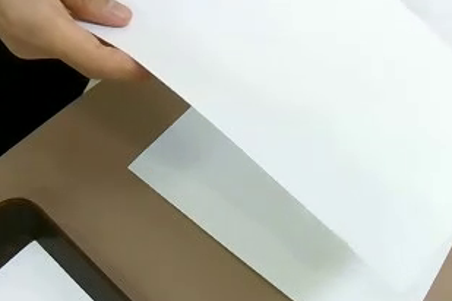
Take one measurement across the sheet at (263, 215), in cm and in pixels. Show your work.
Real size: about 30.4 cm
Opposite edges: (143, 153), (424, 299)
Apparent size = sqrt((424 - 143)^2 + (299 - 153)^2) = 317 px
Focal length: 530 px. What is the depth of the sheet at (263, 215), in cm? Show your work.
Distance from the camera = focal length * real size / apparent size = 530 * 30.4 / 317 = 50.8 cm
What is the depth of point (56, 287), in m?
0.419
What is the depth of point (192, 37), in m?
0.314
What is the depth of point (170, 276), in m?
0.444
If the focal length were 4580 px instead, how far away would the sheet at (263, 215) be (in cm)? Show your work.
Distance from the camera = focal length * real size / apparent size = 4580 * 30.4 / 317 = 439.2 cm
